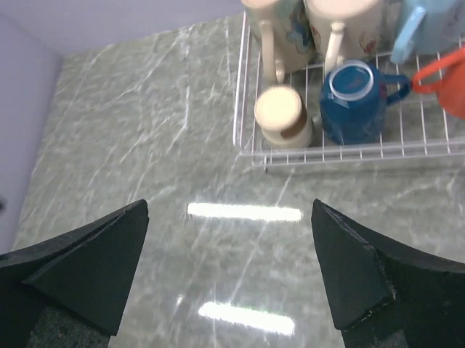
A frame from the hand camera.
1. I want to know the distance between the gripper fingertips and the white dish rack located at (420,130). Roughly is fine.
Measured at the fingertips, my distance to the white dish rack is 397 mm.
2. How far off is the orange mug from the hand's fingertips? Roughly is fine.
The orange mug sits 336 mm from the gripper's fingertips.
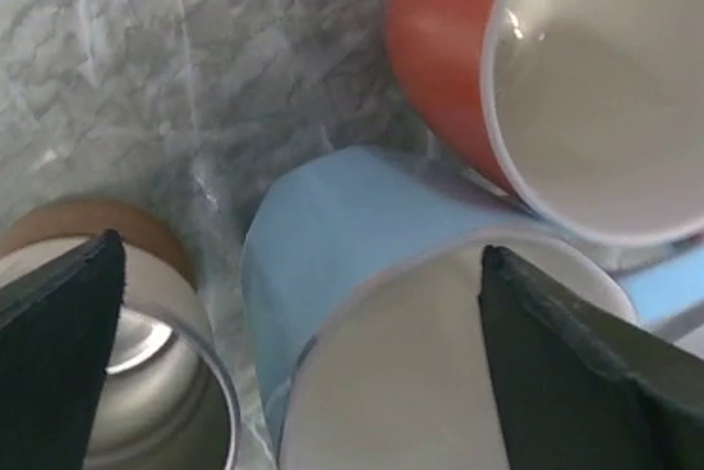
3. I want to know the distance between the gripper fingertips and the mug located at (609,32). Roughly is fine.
Measured at the fingertips, my distance to the mug located at (609,32) is 121 mm.
